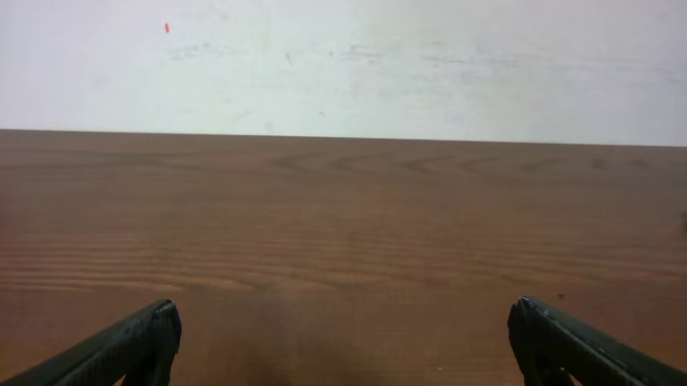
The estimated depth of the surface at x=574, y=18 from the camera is 52.8 cm.
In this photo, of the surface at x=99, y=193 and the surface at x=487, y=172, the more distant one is the surface at x=487, y=172.
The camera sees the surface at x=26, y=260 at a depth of 32.3 cm.
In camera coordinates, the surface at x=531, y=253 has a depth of 37.9 cm.
